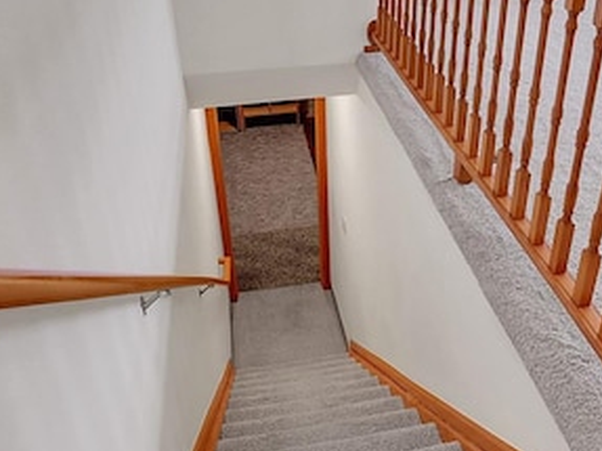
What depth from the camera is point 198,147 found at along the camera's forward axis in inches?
156

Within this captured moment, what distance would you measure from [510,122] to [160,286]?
1.01 metres

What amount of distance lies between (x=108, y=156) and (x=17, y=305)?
82 centimetres

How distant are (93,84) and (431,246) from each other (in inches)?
55.2

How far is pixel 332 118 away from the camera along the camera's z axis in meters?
4.68

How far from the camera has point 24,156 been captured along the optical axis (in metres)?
1.01

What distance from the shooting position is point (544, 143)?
211cm

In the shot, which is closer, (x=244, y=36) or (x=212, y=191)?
(x=244, y=36)

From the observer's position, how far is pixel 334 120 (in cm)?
459

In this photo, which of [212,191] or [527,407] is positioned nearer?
[527,407]

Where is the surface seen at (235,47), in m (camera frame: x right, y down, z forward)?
(-0.33, -0.94, 3.24)

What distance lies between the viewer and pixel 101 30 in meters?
1.59

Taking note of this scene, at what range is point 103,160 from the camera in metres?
1.53

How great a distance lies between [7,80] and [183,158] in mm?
2228

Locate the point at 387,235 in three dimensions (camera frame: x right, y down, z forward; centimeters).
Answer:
(45, 5, 321)

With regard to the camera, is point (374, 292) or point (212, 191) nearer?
point (374, 292)

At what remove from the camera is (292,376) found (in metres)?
4.40

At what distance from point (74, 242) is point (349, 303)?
11.9 ft

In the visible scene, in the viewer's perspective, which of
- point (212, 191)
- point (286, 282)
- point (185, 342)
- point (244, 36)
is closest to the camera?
point (185, 342)

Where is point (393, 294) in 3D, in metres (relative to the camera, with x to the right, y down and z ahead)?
(0.49, 0.34, 3.23)

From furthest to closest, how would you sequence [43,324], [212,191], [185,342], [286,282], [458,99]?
[286,282] > [212,191] > [185,342] > [458,99] > [43,324]

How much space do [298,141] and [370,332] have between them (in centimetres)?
372

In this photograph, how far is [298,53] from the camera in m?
3.26
